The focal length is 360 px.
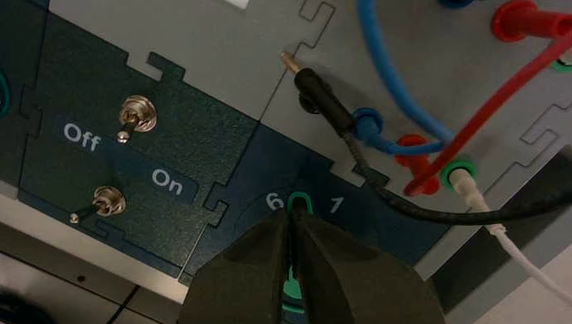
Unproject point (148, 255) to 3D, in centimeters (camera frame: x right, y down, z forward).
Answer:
(-7.7, 5.2, 19.4)

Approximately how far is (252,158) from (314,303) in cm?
7.3

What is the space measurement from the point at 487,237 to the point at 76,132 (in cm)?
20.0

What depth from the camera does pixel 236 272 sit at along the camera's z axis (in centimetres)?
8.2

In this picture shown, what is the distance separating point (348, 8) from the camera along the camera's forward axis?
0.129 meters

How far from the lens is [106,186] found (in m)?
0.175

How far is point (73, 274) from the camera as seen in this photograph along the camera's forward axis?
0.457m

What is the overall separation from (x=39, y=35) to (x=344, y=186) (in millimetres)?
148

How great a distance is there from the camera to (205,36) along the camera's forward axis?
0.455 ft

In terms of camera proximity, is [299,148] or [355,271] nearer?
[355,271]

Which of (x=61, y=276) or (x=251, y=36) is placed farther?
(x=61, y=276)

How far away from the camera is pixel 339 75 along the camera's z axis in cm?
14.0

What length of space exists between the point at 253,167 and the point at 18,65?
116 mm

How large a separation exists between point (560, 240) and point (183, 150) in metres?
0.173

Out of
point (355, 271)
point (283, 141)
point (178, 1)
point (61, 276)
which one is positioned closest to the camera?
point (355, 271)

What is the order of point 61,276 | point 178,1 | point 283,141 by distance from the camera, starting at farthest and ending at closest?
point 61,276 → point 283,141 → point 178,1

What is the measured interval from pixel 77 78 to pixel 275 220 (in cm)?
11.0

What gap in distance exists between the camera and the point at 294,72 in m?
0.132

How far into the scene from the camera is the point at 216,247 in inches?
7.29

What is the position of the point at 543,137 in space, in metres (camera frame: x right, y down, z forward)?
(0.100, -0.010, 0.143)

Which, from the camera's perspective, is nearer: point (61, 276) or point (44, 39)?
point (44, 39)

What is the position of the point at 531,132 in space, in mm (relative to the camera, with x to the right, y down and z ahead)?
(95, -12, 142)

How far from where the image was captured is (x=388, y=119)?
0.478 ft
